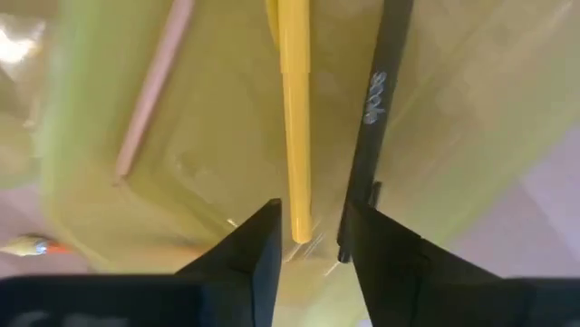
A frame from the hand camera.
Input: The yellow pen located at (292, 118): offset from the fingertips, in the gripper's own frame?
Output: Left: 1.0 centimeters; up: 3.2 centimeters; forward: 1.5 centimeters.
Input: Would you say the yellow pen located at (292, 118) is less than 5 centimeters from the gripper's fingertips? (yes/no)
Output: Yes.
